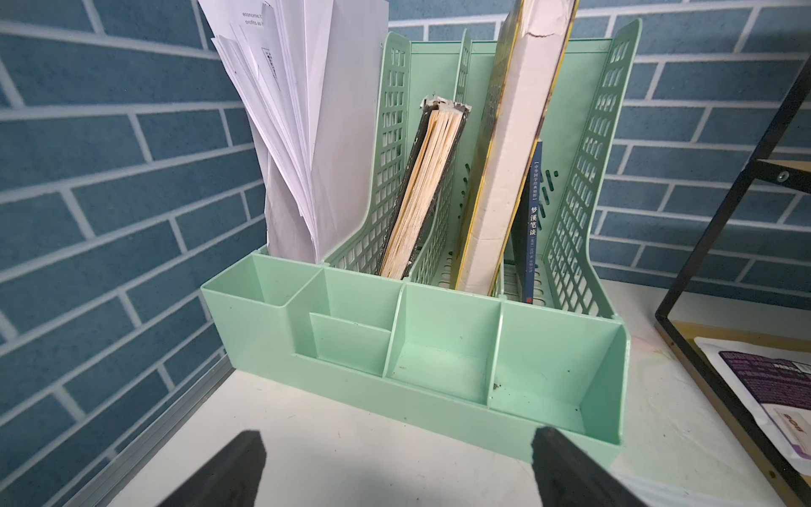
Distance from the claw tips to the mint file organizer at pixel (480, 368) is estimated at 17 centimetres.
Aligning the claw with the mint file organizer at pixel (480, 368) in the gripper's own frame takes 7 centimetres to the right and 9 centimetres down.
